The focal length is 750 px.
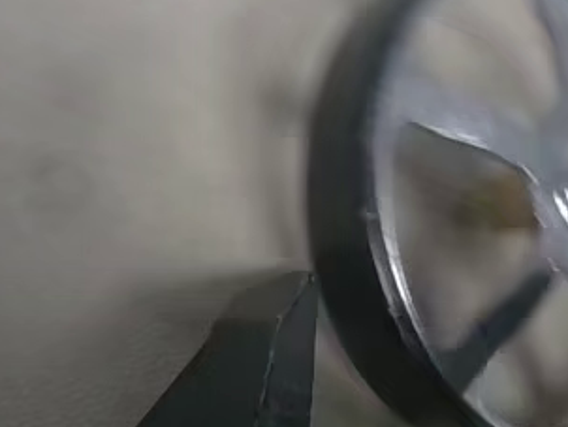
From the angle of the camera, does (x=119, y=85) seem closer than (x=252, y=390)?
No

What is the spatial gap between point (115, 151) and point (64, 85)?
1.1 cm

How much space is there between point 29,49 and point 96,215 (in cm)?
2.4

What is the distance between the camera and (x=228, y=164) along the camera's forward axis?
106mm

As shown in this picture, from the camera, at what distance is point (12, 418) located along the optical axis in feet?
0.268

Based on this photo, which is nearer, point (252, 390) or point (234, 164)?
point (252, 390)

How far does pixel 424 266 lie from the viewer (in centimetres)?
11.4

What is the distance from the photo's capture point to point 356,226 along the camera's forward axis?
3.62 inches

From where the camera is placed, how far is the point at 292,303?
0.309 feet

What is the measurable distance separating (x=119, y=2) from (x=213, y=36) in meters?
0.014

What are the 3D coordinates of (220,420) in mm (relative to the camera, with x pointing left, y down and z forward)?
(6, 21, 75)

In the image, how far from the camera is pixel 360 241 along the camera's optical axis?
0.300ft

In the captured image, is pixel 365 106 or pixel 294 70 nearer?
pixel 365 106

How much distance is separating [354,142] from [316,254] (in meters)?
0.018

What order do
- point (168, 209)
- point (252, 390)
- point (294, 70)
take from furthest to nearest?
point (294, 70), point (168, 209), point (252, 390)

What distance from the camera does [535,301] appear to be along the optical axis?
107 millimetres

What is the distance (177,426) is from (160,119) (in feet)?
0.148

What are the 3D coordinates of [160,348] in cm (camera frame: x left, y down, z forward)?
(1.5, 1.6, 9.1)

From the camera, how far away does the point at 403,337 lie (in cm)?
8.9

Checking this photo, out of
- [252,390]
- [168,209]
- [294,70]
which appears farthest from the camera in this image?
[294,70]

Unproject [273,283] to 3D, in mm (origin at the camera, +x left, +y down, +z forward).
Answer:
(1, 9, 101)

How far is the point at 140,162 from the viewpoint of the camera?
0.100 m

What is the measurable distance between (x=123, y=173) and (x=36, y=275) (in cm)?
1.7
